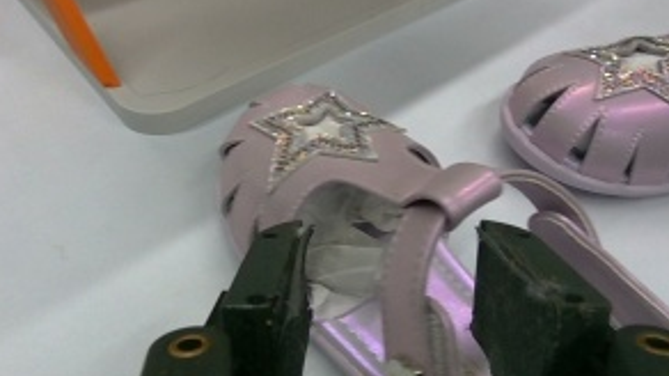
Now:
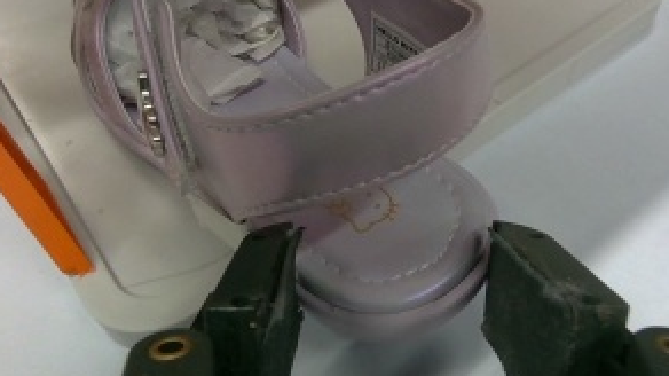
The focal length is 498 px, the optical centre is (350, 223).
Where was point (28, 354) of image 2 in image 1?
[77, 133]
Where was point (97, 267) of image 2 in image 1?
[122, 85]
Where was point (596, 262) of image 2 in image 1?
[417, 102]
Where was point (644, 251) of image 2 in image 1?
[445, 98]
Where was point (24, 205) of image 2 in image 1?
[84, 38]
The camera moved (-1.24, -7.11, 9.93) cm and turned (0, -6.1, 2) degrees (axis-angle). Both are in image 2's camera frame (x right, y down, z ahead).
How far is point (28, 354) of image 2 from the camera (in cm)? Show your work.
Same point in image 1: (77, 133)
Lens distortion: small
Corrected for the turn = (77, 133) rotated by (0, 6.1, -2) degrees = (140, 146)
Parallax in y = 146 - 354 = -208 px
Pixels from centre = 146 - 223 = -77 px
Depth = (focal length * move down - pixels from centre * move ahead) / parallax = (498 * (-7.11) - (-77) * 9.93) / (-208) = (-3540.78 - (-764.61)) / (-208) = -2776.17 / (-208) = 13.3 cm
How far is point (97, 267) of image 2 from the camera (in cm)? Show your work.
Same point in image 1: (122, 85)
Lens distortion: small
Corrected for the turn = (122, 85) rotated by (0, 6.1, -2) degrees = (179, 98)
Parallax in y = 98 - 267 = -169 px
Pixels from centre = 98 - 223 = -125 px
Depth = (focal length * move down - pixels from centre * move ahead) / parallax = (498 * (-7.11) - (-125) * 9.93) / (-169) = (-3540.78 - (-1241.25)) / (-169) = -2299.53 / (-169) = 13.6 cm
